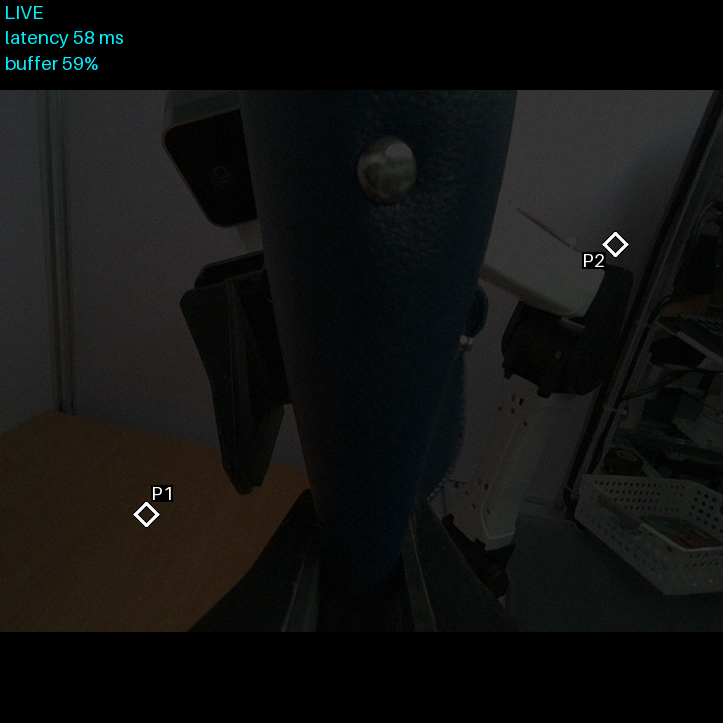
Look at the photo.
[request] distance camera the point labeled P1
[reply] About 0.645 metres.
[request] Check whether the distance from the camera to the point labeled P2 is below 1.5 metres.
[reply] Yep.
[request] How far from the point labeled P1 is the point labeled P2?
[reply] About 0.828 metres.
